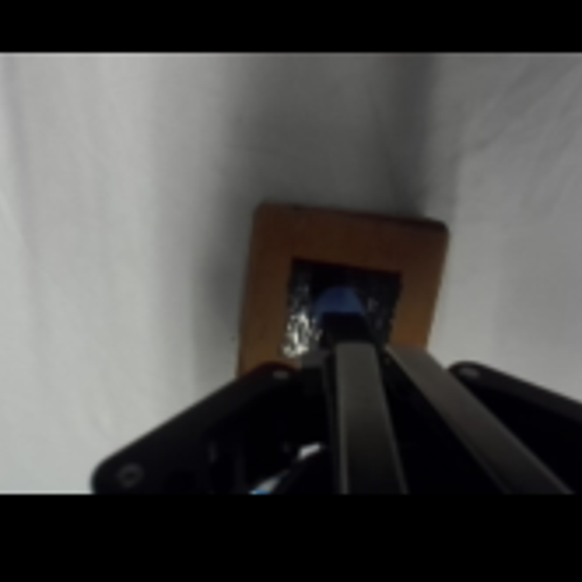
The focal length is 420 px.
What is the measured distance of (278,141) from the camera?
217 mm

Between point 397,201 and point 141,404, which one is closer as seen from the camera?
point 397,201

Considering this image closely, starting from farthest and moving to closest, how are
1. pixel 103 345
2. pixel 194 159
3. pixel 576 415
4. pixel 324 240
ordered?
pixel 103 345 → pixel 194 159 → pixel 324 240 → pixel 576 415

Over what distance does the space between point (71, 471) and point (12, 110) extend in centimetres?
21.4

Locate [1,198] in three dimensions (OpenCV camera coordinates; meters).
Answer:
(-0.157, -0.050, 0.218)

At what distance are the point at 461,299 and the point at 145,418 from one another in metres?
0.195

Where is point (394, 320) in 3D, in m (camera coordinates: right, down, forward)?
(0.048, 0.014, 0.203)

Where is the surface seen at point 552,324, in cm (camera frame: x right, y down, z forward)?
(14.4, 1.8, 24.6)

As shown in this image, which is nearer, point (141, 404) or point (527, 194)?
point (527, 194)

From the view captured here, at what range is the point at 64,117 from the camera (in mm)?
209

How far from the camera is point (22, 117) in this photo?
0.209m

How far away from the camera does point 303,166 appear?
0.722 feet

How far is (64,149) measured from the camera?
0.699ft

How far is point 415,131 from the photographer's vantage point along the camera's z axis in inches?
8.59

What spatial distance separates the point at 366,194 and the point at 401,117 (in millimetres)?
41

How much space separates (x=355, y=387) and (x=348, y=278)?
0.334ft

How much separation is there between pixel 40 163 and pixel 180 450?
197mm

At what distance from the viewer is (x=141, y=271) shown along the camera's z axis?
23.0 centimetres

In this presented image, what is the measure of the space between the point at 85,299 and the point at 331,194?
148mm

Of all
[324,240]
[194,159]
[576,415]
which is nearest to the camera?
[576,415]

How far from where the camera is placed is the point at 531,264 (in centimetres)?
23.7

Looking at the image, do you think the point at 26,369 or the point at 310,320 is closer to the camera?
the point at 310,320

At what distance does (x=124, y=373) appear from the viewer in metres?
0.245
